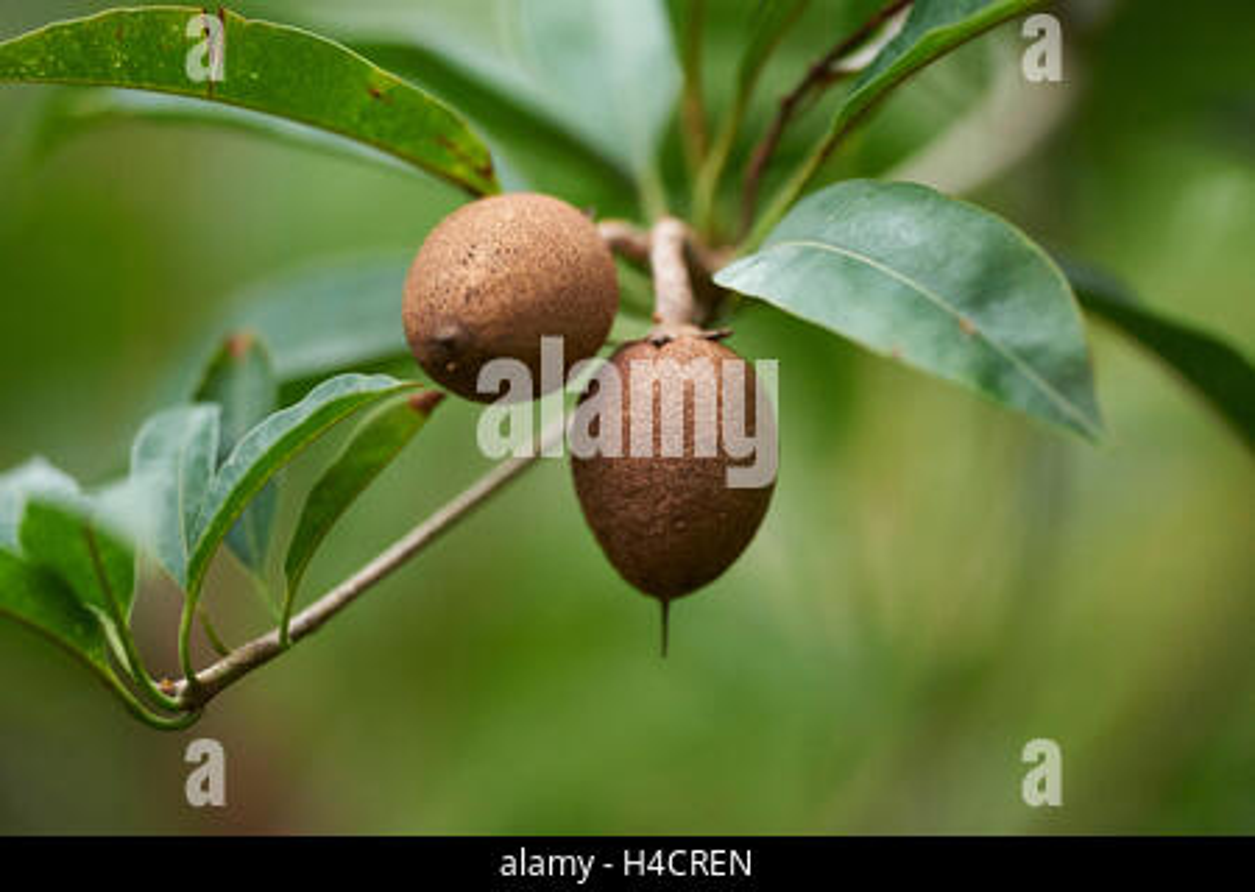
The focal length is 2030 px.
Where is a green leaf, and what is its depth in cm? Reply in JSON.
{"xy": [932, 294], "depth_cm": 39.3}
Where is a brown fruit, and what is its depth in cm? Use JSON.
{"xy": [673, 491], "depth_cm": 42.3}
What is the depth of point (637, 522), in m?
0.427
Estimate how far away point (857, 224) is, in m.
0.416
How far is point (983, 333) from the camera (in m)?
0.383
